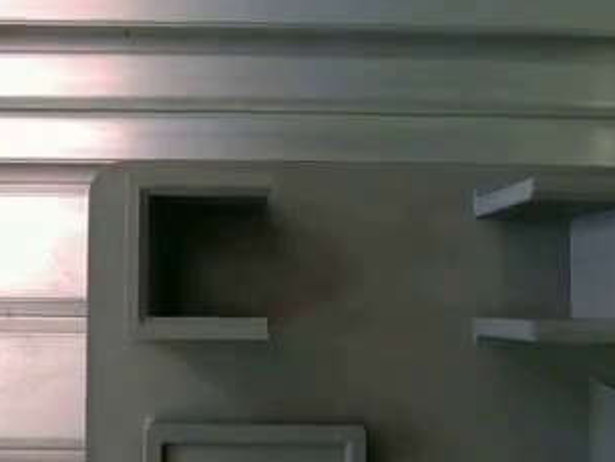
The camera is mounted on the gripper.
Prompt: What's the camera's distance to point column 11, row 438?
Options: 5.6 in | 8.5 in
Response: 8.5 in

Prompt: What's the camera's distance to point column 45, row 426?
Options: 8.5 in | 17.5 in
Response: 8.5 in

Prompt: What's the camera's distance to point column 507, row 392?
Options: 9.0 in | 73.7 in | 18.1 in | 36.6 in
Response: 9.0 in

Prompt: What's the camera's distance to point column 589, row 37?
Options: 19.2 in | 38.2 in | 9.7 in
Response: 9.7 in

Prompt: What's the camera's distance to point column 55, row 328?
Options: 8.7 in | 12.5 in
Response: 8.7 in

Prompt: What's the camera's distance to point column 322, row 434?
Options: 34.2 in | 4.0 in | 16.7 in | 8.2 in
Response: 8.2 in

